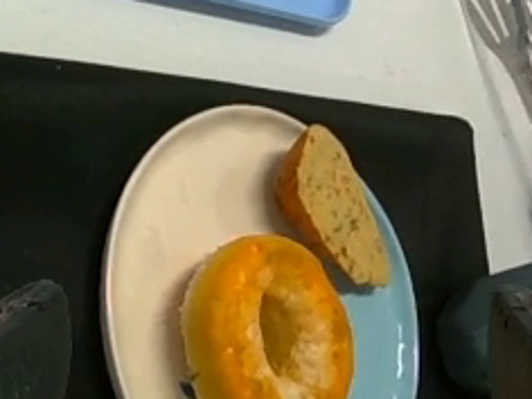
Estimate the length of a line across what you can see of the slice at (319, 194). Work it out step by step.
Actual size ~ 8.5 cm
Endpoints: (293, 143), (369, 287)
Apparent size = sqrt((369 - 293)**2 + (287 - 143)**2) = 163 px
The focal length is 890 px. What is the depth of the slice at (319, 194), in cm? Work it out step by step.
Distance from the camera = focal length * actual size / apparent size = 890 * 8.5 / 163 = 46.4 cm
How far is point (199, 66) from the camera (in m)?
0.461
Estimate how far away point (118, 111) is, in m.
0.401
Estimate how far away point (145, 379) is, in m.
0.367
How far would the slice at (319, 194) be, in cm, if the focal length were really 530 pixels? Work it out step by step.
Distance from the camera = focal length * actual size / apparent size = 530 * 8.5 / 163 = 27.6 cm
